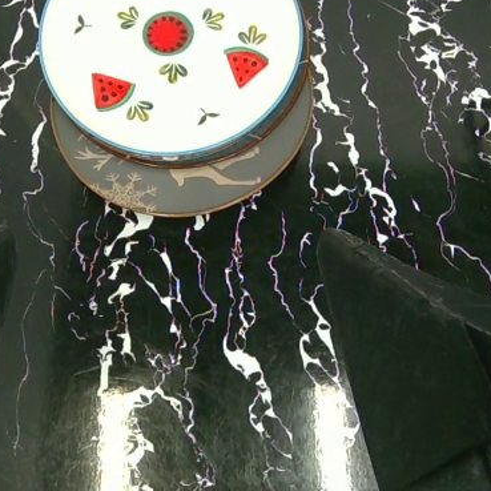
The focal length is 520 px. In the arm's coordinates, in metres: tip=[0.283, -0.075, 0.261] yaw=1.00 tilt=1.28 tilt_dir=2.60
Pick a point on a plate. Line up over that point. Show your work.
Plate: at (170, 28)
Spot straight below the gripper: (199, 340)
Offset right in the image ≈ -0.020 m
Offset up in the image ≈ 0.234 m
Image right, in the arm's axes = (cos(yaw), sin(yaw)) = (cos(1.00), sin(1.00)) = (0.540, 0.841)
Image up, in the arm's axes = (-sin(yaw), cos(yaw)) = (-0.841, 0.540)
Move = offset right · image right + offset up · image up = -0.020 · (0.540, 0.841) + 0.234 · (-0.841, 0.540) = (-0.208, 0.110) m
Target = tip + move = (0.283, -0.075) + (-0.208, 0.110) = (0.075, 0.035) m
Length of the move = √((-0.208)² + 0.110²) = 0.235 m
Already lined up (within 0.02 m)? 0.235 ≥ 0.02, so no
